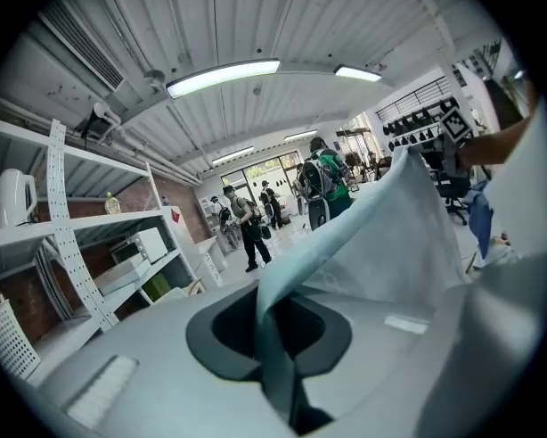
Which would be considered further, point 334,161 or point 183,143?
point 183,143

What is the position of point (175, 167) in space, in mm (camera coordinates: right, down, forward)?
(-2093, -1104, 2354)

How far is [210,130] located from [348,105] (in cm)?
409.0

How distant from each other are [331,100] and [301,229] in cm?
354.1

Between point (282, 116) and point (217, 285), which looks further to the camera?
point (282, 116)

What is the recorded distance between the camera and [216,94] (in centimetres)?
145.7

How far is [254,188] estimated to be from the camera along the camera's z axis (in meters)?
4.576

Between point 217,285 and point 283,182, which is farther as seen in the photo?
point 283,182

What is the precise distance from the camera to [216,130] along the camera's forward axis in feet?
7.930

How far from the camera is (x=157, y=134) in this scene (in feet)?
5.205

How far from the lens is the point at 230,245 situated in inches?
157.11

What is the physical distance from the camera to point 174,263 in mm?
1192

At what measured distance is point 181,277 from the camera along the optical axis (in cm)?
122.1

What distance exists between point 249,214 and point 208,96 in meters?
1.917

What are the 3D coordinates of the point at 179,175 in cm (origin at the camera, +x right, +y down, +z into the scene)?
(-237.2, -110.5, 287.2)

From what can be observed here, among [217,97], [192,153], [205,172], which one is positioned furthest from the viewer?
[205,172]

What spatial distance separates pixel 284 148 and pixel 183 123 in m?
3.520

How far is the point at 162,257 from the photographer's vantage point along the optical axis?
36.84 inches

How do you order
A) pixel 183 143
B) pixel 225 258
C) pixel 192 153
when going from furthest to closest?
pixel 225 258, pixel 192 153, pixel 183 143

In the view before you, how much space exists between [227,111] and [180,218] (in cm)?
205.1

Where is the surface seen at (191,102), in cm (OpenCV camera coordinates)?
(-117.4, -169.9, 136.4)

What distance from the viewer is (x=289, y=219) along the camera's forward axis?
15.230 ft

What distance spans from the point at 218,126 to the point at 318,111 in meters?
2.797
